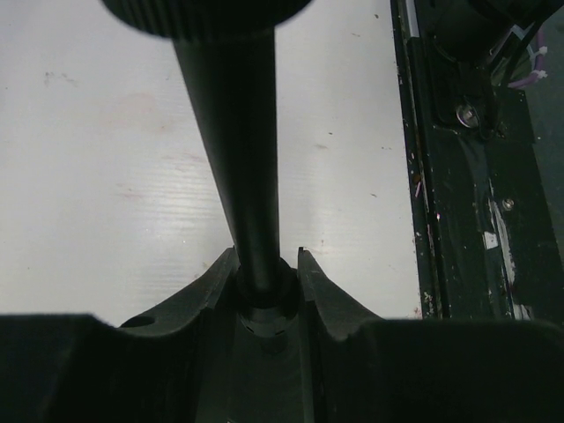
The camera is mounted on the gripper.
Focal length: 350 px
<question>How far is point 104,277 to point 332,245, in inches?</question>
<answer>roughly 7.2 in</answer>
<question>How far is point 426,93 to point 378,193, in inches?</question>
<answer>roughly 5.1 in</answer>
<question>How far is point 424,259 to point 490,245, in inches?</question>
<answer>roughly 2.8 in</answer>
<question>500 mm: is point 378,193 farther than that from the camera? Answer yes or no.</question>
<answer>No</answer>
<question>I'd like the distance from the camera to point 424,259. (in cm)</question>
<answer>Roughly 30.9 cm from the viewpoint.</answer>
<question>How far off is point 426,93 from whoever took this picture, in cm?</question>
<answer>Its depth is about 35.8 cm.</answer>
